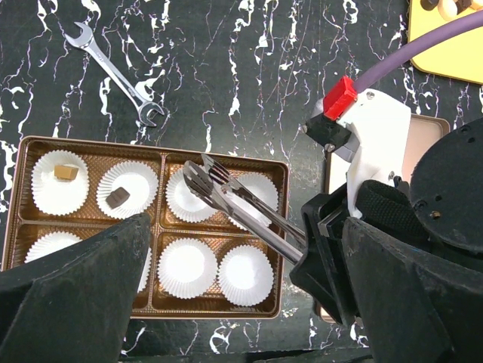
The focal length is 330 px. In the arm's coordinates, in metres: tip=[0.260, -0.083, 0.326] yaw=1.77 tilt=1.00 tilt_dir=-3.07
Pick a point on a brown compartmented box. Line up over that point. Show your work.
Brown compartmented box: pixel (30, 223)
Where the gripper would land: (204, 220)
Error right in the image ≈ -0.200 m
Error up in the image ≈ -0.005 m
Image right, in the arm's axes = (cos(yaw), sin(yaw)) = (cos(1.77), sin(1.77)) = (-0.198, 0.980)
Image up, in the arm's axes = (-sin(yaw), cos(yaw)) = (-0.980, -0.198)
Move = error right * image right + error up * image up = -0.200 * (-0.198, 0.980) + (-0.005) * (-0.980, -0.198) = (0.045, -0.195) m
Target = tip + move = (0.260, -0.083) + (0.045, -0.195) = (0.305, -0.278) m
Distance to move = sqrt(0.045^2 + (-0.195)^2) = 0.200 m
Lined up before the move (within 0.02 m)? 0.200 >= 0.02, so no
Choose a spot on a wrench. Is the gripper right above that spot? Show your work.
Wrench: pixel (83, 41)
Where the gripper would land: (204, 220)
Error right in the image ≈ -0.166 m
Error up in the image ≈ 0.238 m
Image right, in the arm's axes = (cos(yaw), sin(yaw)) = (cos(1.77), sin(1.77)) = (-0.198, 0.980)
Image up, in the arm's axes = (-sin(yaw), cos(yaw)) = (-0.980, -0.198)
Move = error right * image right + error up * image up = -0.166 * (-0.198, 0.980) + 0.238 * (-0.980, -0.198) = (-0.200, -0.210) m
Target = tip + move = (0.260, -0.083) + (-0.200, -0.210) = (0.060, -0.293) m
Distance to move = sqrt((-0.200)^2 + (-0.210)^2) = 0.290 m
Lined up (within 0.02 m)? 0.290 >= 0.02, so no
